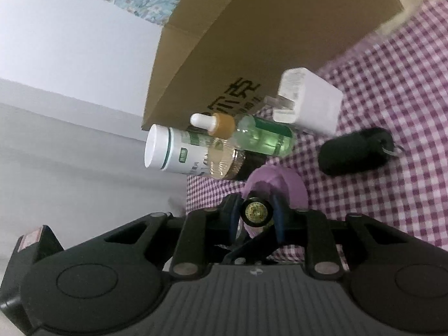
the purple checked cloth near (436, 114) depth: 12.1 centimetres
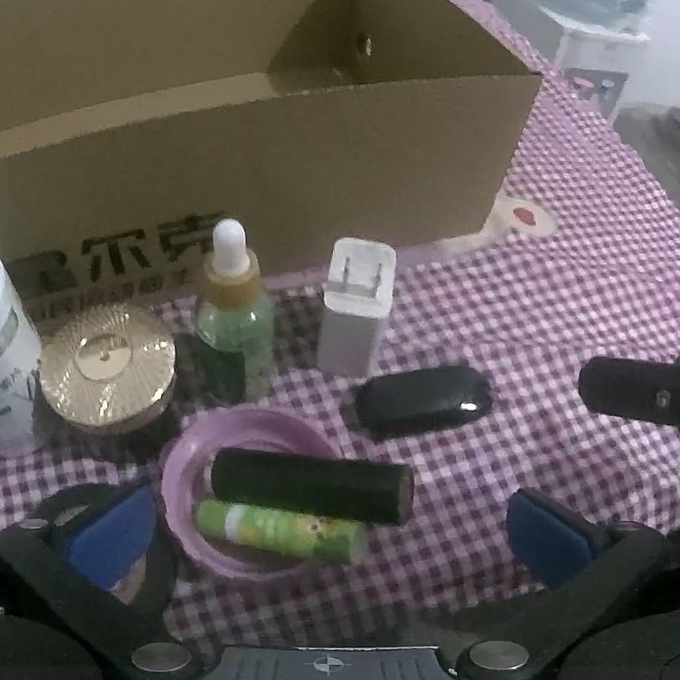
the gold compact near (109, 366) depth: 20.3 centimetres
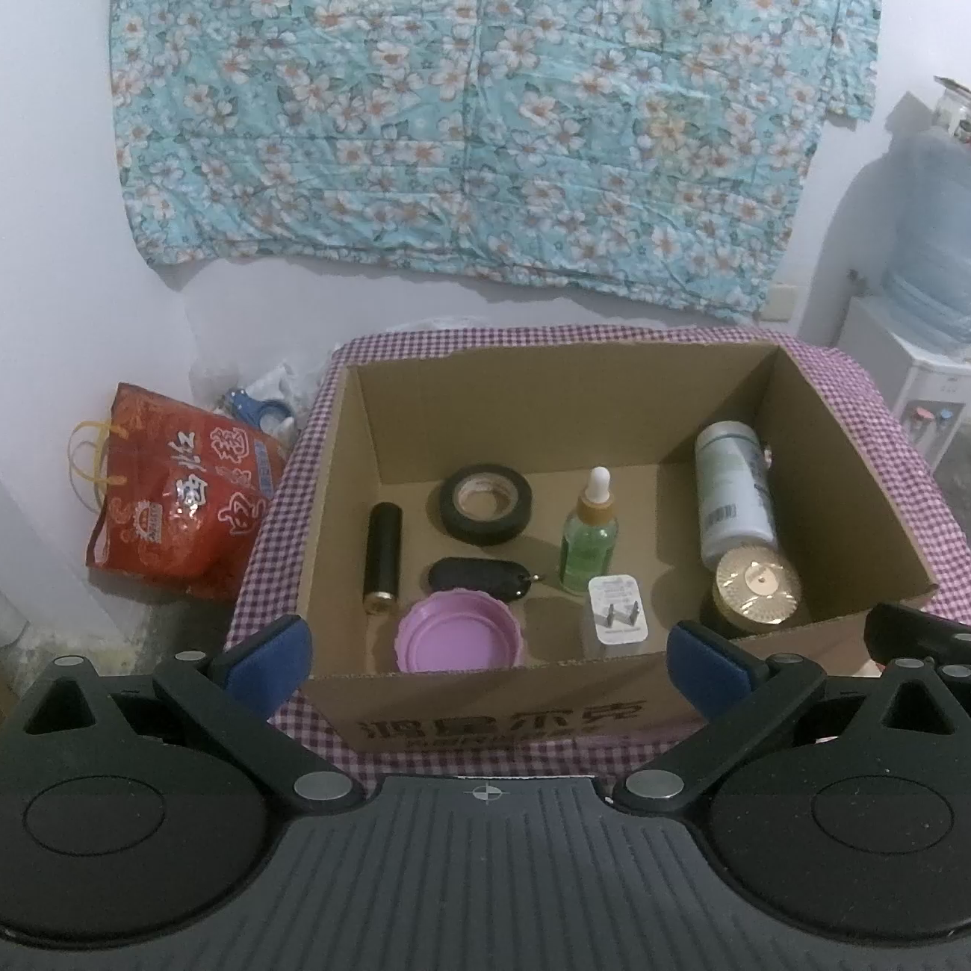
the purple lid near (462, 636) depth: 30.8 centimetres
